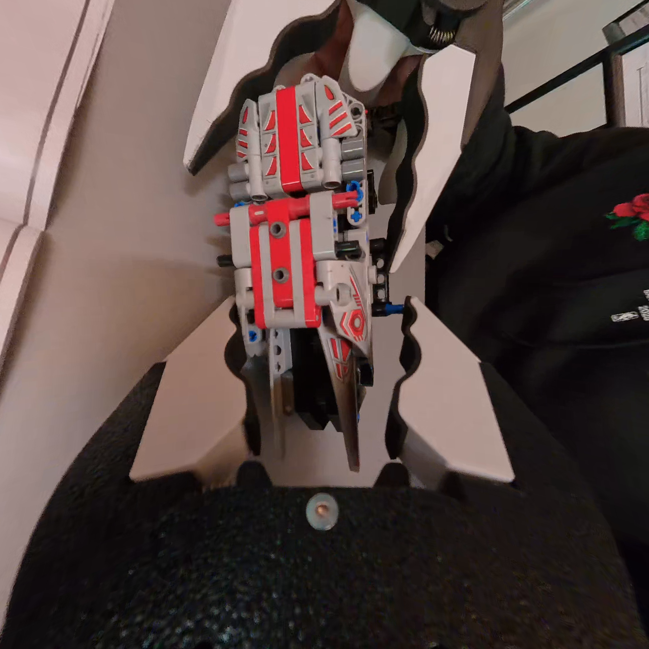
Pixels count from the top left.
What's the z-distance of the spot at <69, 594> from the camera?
4.3 centimeters
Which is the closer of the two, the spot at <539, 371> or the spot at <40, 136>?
The spot at <40, 136>
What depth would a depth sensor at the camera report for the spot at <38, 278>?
10.3 centimeters
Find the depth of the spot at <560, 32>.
223.4 centimeters
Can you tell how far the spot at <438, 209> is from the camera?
36.5 centimeters
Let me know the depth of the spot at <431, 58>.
11.9 centimeters
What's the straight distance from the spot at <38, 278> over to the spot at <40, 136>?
5.0 centimeters
